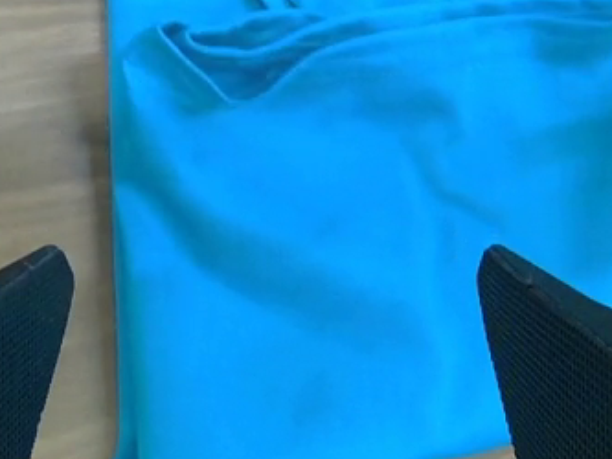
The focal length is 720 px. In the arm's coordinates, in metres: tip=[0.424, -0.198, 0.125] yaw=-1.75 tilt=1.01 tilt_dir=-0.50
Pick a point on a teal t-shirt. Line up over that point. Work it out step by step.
Teal t-shirt: pixel (370, 182)
Spot straight below the gripper: (153, 246)
Gap right in the picture ≈ 0.081 m
Gap up in the picture ≈ 0.022 m
Picture right, in the arm's axes = (cos(yaw), sin(yaw)) = (cos(-1.75), sin(-1.75)) = (-0.178, -0.984)
Picture up, in the arm's axes = (-sin(yaw), cos(yaw)) = (0.984, -0.178)
Move = gap right × picture right + gap up × picture up = 0.081 × (-0.178, -0.984) + 0.022 × (0.984, -0.178) = (0.007, -0.084) m
Target = tip + move = (0.424, -0.198) + (0.007, -0.084) = (0.431, -0.282) m
Distance to move = √(0.007² + (-0.084)²) = 0.084 m
Lined up before moving (within 0.02 m)? 0.084 ≥ 0.02, so no
